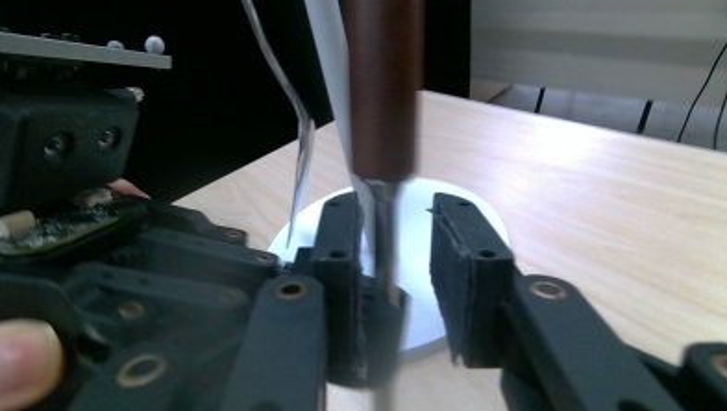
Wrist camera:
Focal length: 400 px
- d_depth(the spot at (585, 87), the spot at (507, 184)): 953 mm
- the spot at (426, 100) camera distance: 596 mm
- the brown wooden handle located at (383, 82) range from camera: 96 mm
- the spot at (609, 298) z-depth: 269 mm
